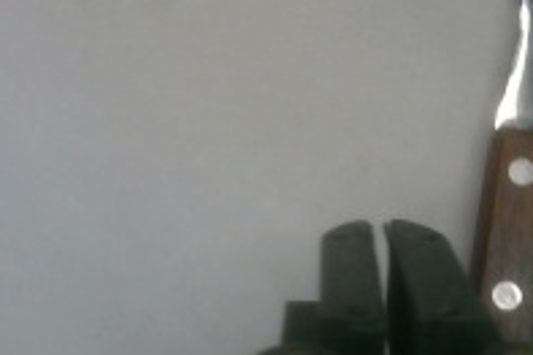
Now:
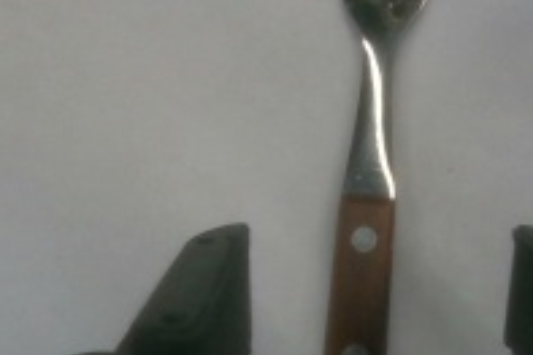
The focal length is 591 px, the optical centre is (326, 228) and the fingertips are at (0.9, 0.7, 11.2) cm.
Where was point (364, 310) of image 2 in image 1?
[520, 245]
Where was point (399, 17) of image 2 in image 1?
out of view
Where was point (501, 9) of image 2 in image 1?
out of view
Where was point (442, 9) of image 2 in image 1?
out of view
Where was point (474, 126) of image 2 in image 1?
out of view
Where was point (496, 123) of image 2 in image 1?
out of view
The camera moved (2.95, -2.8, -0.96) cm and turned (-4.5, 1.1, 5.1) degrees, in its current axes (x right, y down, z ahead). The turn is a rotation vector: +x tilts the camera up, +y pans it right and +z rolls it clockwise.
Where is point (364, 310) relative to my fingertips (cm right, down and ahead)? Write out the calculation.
In image 1: (520, 245)
Lens distortion: small
Corrected for the turn = (520, 245) rotated by (4.5, -1.1, -5.1) degrees = (507, 182)
Shift in x = 507 - 364 = 143 px
Pixels from centre = 507 - 326 = 181 px
Depth = (focal length · move right - pixels from centre · move ahead) / shift = (591 · 2.95 - 181 · (-0.96)) / 143 = (1743.45 - (-173.76)) / 143 = 1917.21 / 143 = 13.4 cm
Right of the camera = (x - centre x) · depth / focal length = (364 - 326) · 13.4 / 591 = 0.9 cm
Down from the camera = (y - centre y) · depth / focal length = (310 - 228) · 13.4 / 591 = 1.9 cm
From the fingertips = (right, down, depth) - fingertips = (0.9, 1.9, 13.4) - (0.9, 0.7, 11.2) = (0.0, 1.2, 2.2) cm
Is that point where the fingertips would close? no
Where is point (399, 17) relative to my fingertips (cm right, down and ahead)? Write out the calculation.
In image 1: out of view, so can't triangulate
Depth by eye ≈ 15.2 cm
Right of the camera = (x - centre x) · depth / focal length = (399 - 326) · 15.2 / 591 = 1.9 cm
Down from the camera = (y - centre y) · depth / focal length = (17 - 228) · 15.2 / 591 = -5.4 cm
From the fingertips = (right, down, depth) - fingertips = (1.9, -5.4, 15.2) - (0.9, 0.7, 11.2) = (1.0, -6.1, 4.0) cm
Is that point where the fingertips would close? no
